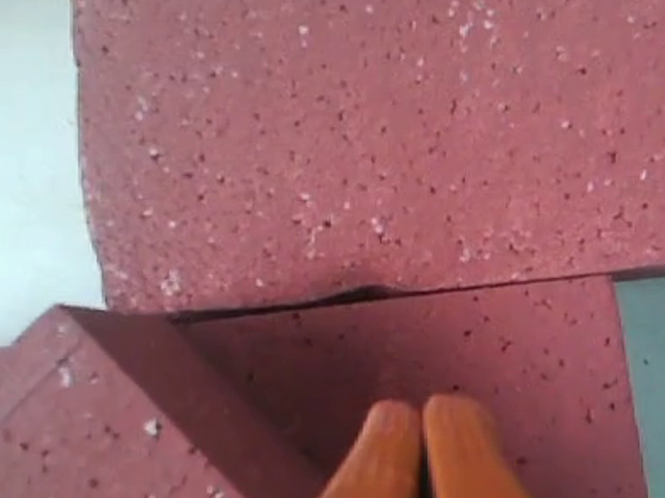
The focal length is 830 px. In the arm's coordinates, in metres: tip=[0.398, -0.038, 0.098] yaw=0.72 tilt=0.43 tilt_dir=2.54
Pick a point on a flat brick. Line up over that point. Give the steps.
Flat brick: pixel (467, 353)
Spot straight below the gripper: (456, 398)
Error right in the picture ≈ 0.002 m
Error up in the picture ≈ 0.010 m
Picture right, in the arm's axes = (cos(yaw), sin(yaw)) = (cos(0.72), sin(0.72)) = (0.752, 0.659)
Picture up, in the arm's axes = (-sin(yaw), cos(yaw)) = (-0.659, 0.752)
Move = error right × picture right + error up × picture up = 0.002 × (0.752, 0.659) + 0.010 × (-0.659, 0.752) = (-0.005, 0.009) m
Goal = tip + move = (0.398, -0.038) + (-0.005, 0.009) = (0.393, -0.029) m
Length of the move = √((-0.005)² + 0.009²) = 0.010 m
Already lined up (within 0.02 m)? 0.010 < 0.02, so yes
